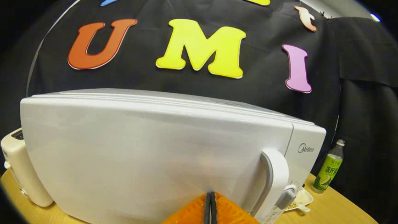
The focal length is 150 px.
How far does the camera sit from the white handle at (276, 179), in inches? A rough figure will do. 4
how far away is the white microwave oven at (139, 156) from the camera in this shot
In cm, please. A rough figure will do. 10
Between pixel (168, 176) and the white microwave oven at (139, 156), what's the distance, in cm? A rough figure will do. 3
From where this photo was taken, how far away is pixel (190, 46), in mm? 542
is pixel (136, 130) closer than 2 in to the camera No.
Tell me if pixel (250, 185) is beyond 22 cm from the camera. No.
